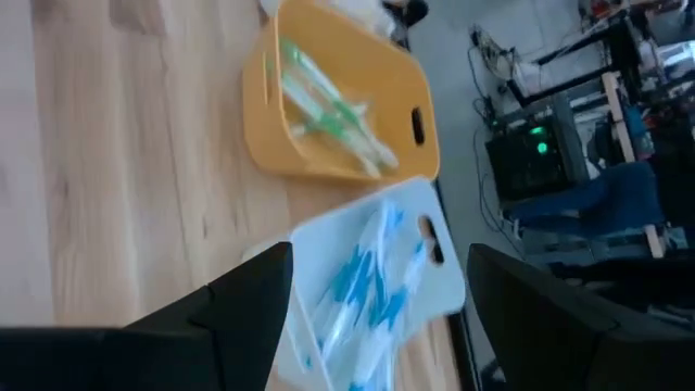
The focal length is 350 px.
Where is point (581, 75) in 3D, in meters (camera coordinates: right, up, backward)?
(2.032, 1.052, -3.042)

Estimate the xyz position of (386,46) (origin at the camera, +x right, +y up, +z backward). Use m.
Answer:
(0.039, 0.154, -0.362)

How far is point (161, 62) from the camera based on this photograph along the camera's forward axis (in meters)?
0.28

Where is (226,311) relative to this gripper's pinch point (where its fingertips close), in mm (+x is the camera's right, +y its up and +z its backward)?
(-33, -3, 45)

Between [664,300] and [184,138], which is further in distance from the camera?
[664,300]

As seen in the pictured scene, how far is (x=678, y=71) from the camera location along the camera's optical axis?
2.60 meters

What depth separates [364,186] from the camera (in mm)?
389

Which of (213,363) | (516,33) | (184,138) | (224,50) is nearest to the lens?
(213,363)

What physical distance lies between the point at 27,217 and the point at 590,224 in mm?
2851

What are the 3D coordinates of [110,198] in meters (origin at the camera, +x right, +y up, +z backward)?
(-0.159, -0.001, -0.234)

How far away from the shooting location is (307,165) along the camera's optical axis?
0.28 m

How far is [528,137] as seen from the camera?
270.9 cm

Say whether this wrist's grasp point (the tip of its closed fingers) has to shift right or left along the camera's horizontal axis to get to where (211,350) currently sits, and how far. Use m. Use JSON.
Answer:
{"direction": "left", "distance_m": 0.033}

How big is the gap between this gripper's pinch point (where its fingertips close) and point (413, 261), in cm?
24.7

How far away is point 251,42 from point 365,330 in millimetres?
284

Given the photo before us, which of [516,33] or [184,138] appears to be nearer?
[184,138]

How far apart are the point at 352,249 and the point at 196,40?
0.788ft

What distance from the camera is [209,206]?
0.28 metres

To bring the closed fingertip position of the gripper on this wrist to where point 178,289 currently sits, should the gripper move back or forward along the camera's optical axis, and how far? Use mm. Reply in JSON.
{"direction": "forward", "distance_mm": 142}

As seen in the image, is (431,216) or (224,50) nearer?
(224,50)

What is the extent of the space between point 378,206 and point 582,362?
0.928 ft

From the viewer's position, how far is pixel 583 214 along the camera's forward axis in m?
2.42

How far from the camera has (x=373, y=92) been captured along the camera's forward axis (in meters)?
0.42

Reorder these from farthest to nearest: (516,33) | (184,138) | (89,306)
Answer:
(516,33) > (184,138) > (89,306)

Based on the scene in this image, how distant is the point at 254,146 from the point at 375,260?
5.78 inches

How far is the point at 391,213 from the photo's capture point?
339mm

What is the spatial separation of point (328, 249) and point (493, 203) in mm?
2655
